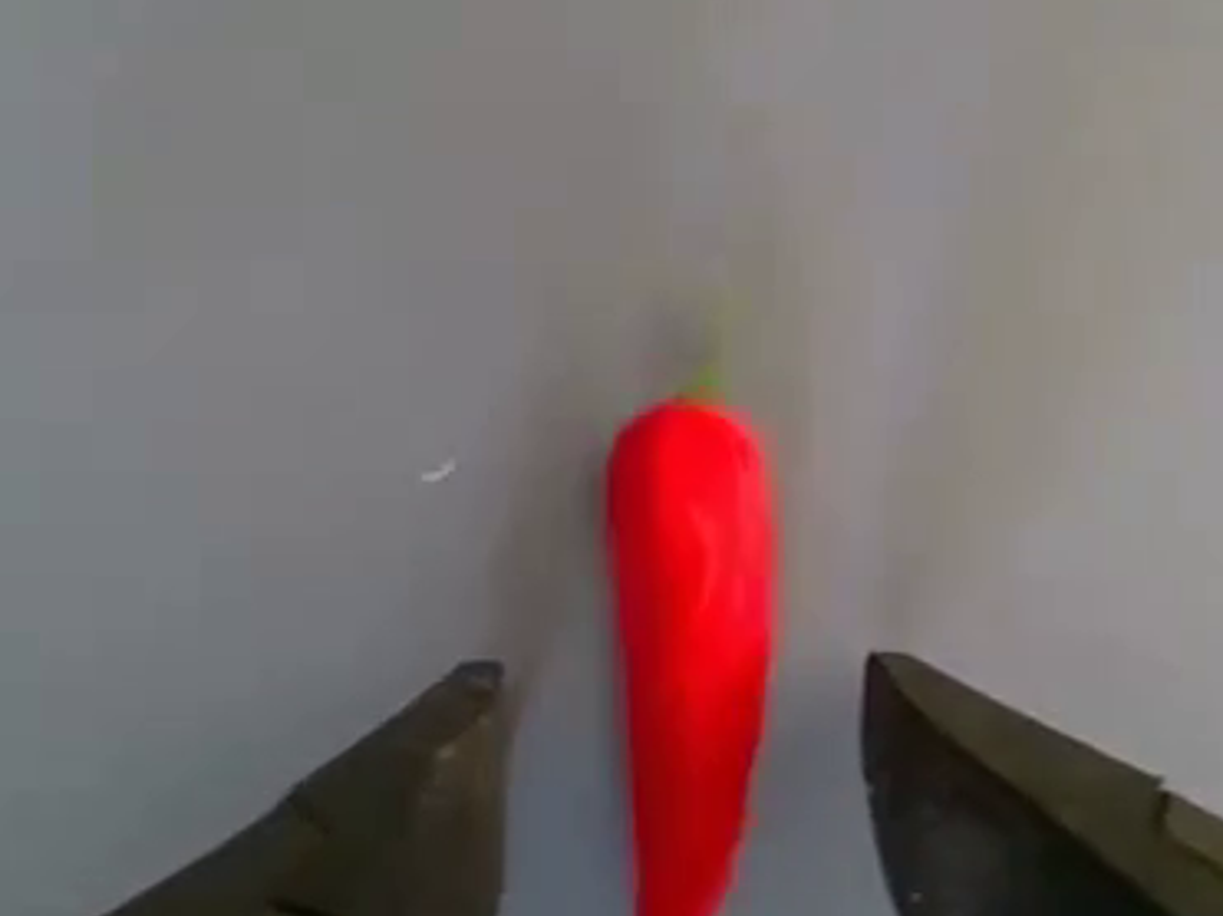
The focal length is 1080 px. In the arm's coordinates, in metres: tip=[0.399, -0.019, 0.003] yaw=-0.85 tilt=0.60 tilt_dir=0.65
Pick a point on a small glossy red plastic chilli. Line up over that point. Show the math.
Small glossy red plastic chilli: pixel (690, 670)
Where the gripper would land: (672, 723)
Error right in the picture: about 0.001 m
Error up in the picture: about 0.004 m
Picture right, in the arm's axes = (cos(yaw), sin(yaw)) = (cos(-0.85), sin(-0.85)) = (0.660, -0.751)
Picture up, in the arm's axes = (-sin(yaw), cos(yaw)) = (0.751, 0.660)
Move = error right * picture right + error up * picture up = 0.001 * (0.660, -0.751) + 0.004 * (0.751, 0.660) = (0.004, 0.002) m
Goal = tip + move = (0.399, -0.019) + (0.004, 0.002) = (0.403, -0.017) m
Distance to move = sqrt(0.004^2 + 0.002^2) = 0.004 m
Lined up already (within 0.02 m)? 0.004 < 0.02, so yes
